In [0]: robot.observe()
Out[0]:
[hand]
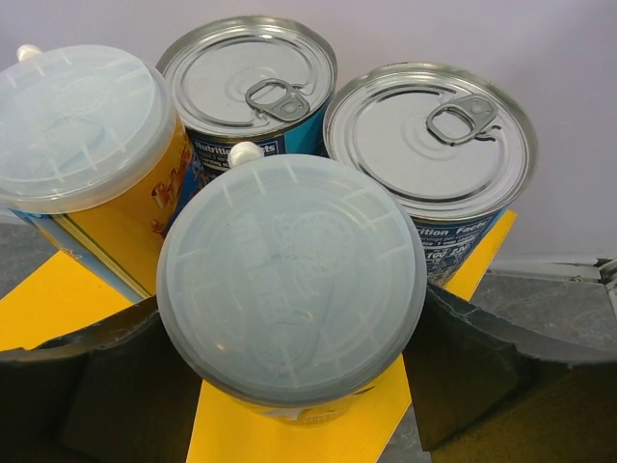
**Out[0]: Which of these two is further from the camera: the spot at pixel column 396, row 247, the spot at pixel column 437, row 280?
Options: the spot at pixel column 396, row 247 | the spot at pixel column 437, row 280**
the spot at pixel column 437, row 280

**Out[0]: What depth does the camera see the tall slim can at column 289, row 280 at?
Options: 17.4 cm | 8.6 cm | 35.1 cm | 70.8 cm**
8.6 cm

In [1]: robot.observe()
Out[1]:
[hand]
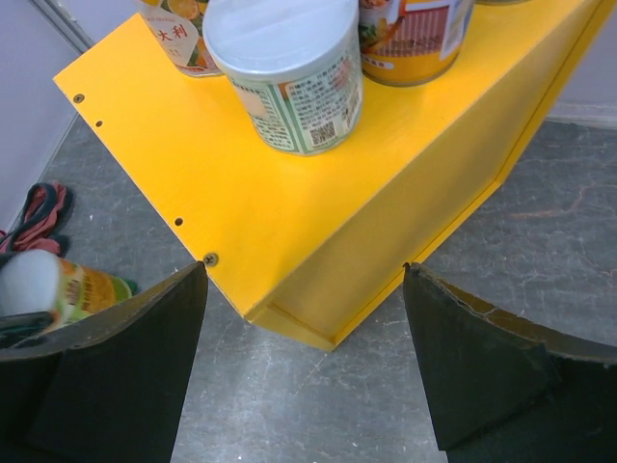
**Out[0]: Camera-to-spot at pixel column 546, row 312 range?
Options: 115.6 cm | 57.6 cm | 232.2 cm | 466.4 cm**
57.6 cm

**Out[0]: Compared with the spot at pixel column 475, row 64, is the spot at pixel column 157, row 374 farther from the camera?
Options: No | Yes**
No

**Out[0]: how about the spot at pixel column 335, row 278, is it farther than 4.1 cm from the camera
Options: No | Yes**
Yes

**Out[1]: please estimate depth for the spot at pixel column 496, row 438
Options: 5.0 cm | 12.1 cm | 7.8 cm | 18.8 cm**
7.8 cm

